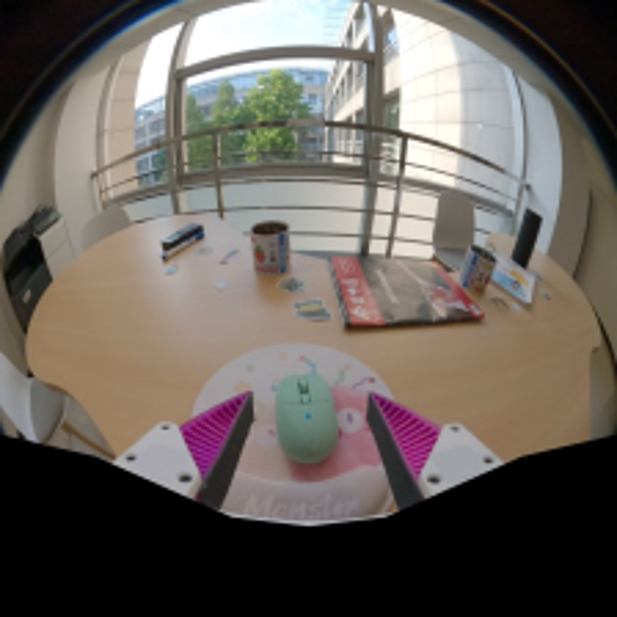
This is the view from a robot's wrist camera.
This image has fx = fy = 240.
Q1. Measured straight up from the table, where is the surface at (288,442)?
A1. It's 3.7 centimetres up.

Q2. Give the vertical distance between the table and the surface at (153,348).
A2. Its height is 0.0 centimetres.

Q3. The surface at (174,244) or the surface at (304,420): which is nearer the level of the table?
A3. The surface at (174,244) is lower.

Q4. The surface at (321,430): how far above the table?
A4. Its height is 4.5 centimetres.

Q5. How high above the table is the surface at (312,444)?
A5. Its height is 4.1 centimetres.

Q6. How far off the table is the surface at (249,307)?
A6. Its height is 0.0 centimetres.

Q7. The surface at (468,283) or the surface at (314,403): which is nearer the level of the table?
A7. The surface at (468,283) is lower.

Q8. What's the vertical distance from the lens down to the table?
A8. It's 24.5 centimetres up.

